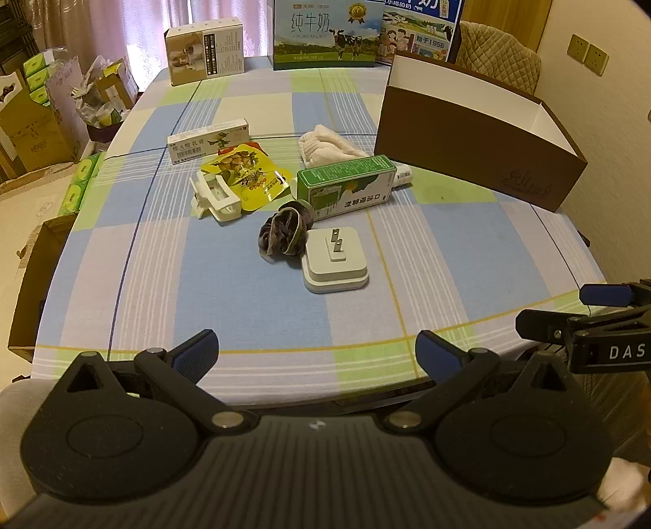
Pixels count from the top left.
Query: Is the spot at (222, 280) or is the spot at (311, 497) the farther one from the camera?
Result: the spot at (222, 280)
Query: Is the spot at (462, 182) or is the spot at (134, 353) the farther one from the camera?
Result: the spot at (462, 182)
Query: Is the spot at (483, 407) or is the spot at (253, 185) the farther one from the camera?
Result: the spot at (253, 185)
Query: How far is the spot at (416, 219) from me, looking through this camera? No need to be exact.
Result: 37cm
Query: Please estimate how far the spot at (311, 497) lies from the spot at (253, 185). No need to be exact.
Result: 37cm
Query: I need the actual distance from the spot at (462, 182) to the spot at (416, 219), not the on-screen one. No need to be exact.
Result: 14cm
